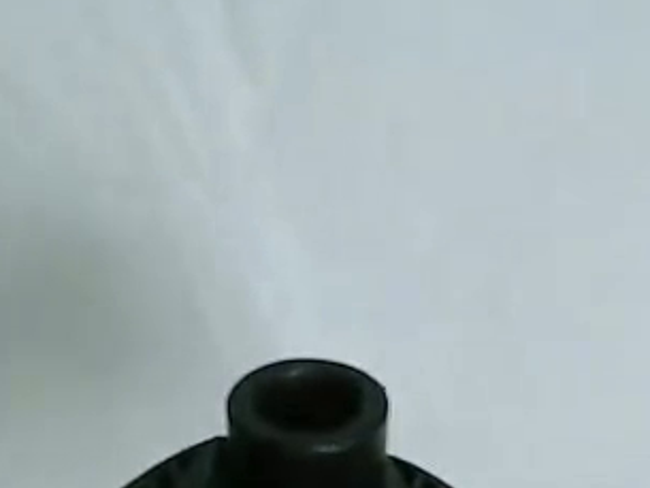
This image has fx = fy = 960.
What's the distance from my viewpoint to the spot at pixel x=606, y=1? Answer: ~17.5 centimetres.
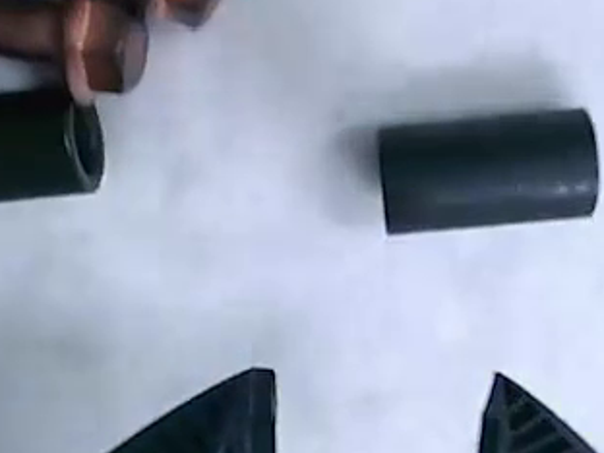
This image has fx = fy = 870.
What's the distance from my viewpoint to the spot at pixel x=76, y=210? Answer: ~15.9 centimetres.
